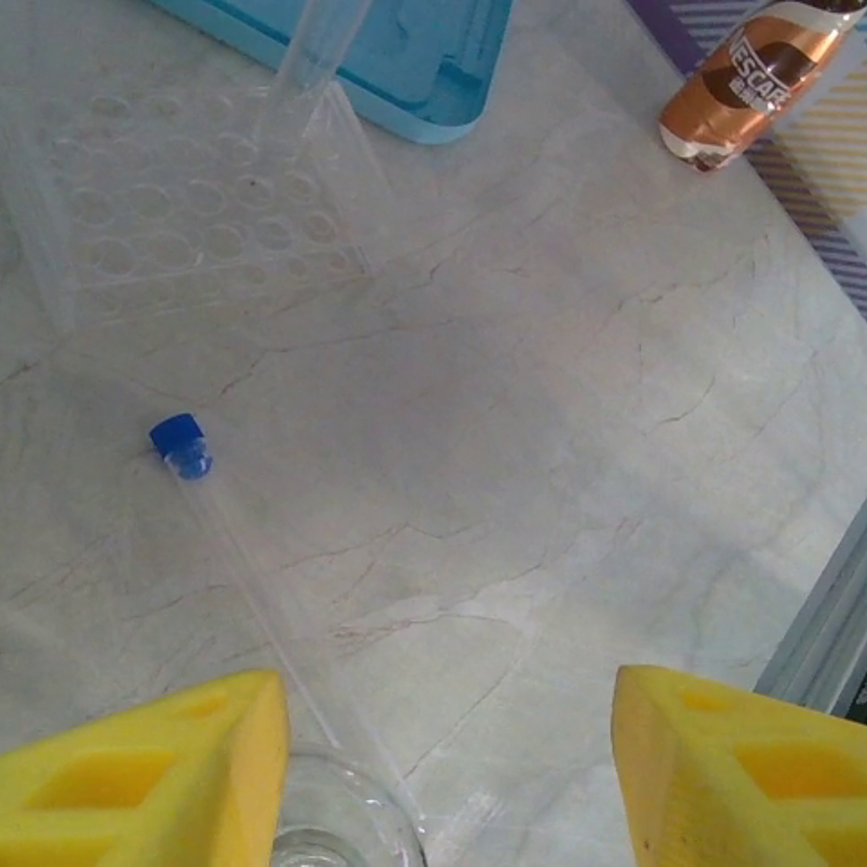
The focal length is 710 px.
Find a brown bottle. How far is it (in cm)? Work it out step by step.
Position in the image: (775, 53)
Opposite edges: (730, 36), (794, 99)
Apparent span = √((794 - 730)² + (99 - 36)²) = 90 px
True span ≈ 5.3 cm
Distance = focal length × true span / apparent span = 710 × 5.3 / 90 = 41.8 cm
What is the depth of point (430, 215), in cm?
34.3
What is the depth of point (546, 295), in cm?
36.0
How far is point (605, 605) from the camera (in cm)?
30.6
